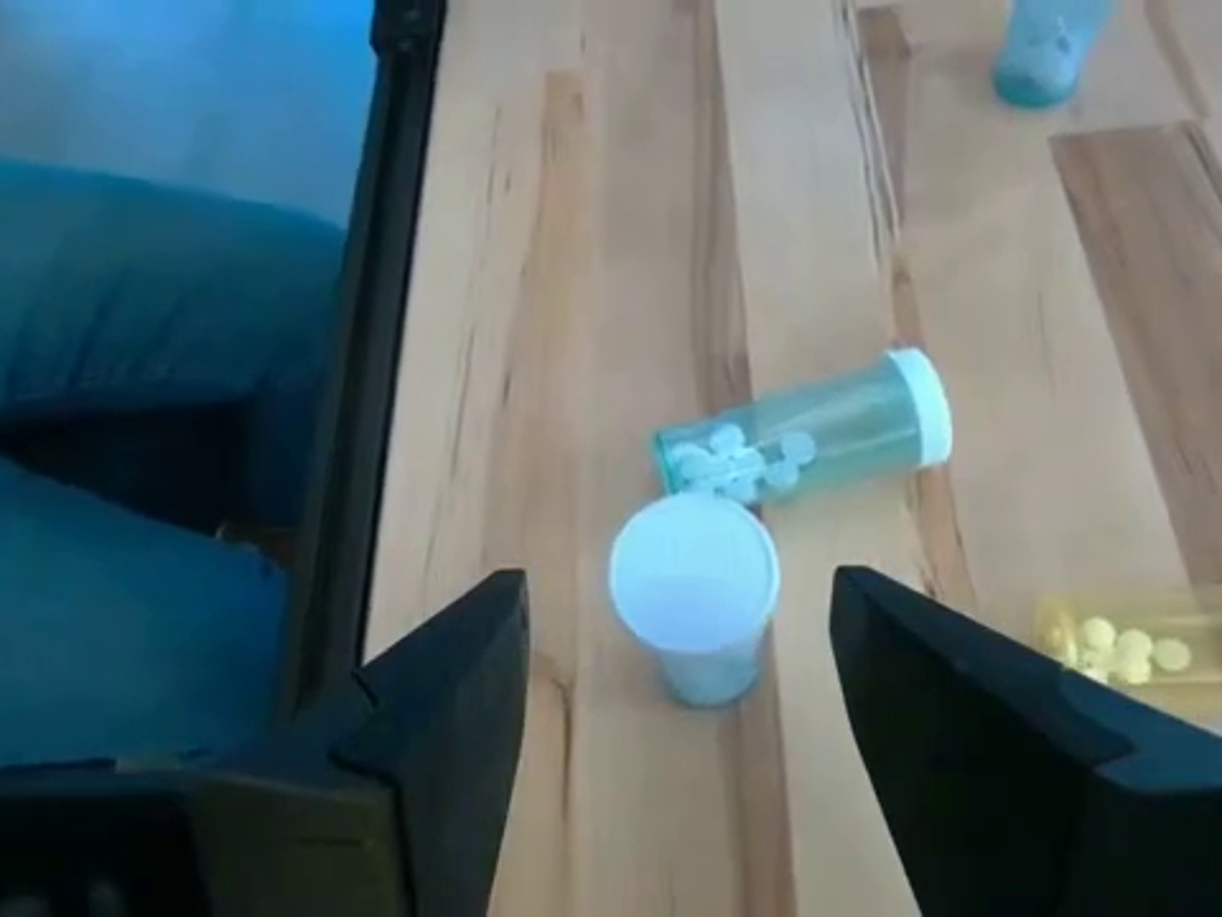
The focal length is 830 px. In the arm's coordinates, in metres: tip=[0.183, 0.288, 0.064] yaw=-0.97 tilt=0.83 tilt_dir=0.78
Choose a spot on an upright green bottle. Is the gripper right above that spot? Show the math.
Upright green bottle: pixel (693, 594)
Where the gripper would land: (706, 632)
Offset right in the image ≈ -0.002 m
Offset up in the image ≈ 0.006 m
Image right, in the arm's axes = (cos(yaw), sin(yaw)) = (cos(-0.97), sin(-0.97)) = (0.565, -0.825)
Image up, in the arm's axes = (-sin(yaw), cos(yaw)) = (0.825, 0.565)
Move = offset right × image right + offset up × image up = -0.002 × (0.565, -0.825) + 0.006 × (0.825, 0.565) = (0.004, 0.005) m
Target = tip + move = (0.183, 0.288) + (0.004, 0.005) = (0.187, 0.293) m
Length of the move = √(0.004² + 0.005²) = 0.006 m
Lined up (within 0.02 m)? 0.006 < 0.02, so yes
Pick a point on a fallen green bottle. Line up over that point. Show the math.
Fallen green bottle: pixel (808, 426)
Where the gripper would land: (706, 632)
Offset right in the image ≈ 0.021 m
Offset up in the image ≈ 0.057 m
Image right, in the arm's axes = (cos(yaw), sin(yaw)) = (cos(-0.97), sin(-0.97)) = (0.565, -0.825)
Image up, in the arm's axes = (-sin(yaw), cos(yaw)) = (0.825, 0.565)
Move = offset right × image right + offset up × image up = 0.021 × (0.565, -0.825) + 0.057 × (0.825, 0.565) = (0.059, 0.015) m
Target = tip + move = (0.183, 0.288) + (0.059, 0.015) = (0.242, 0.303) m
Length of the move = √(0.059² + 0.015²) = 0.061 m
Already lined up (within 0.02 m)? 0.061 ≥ 0.02, so no
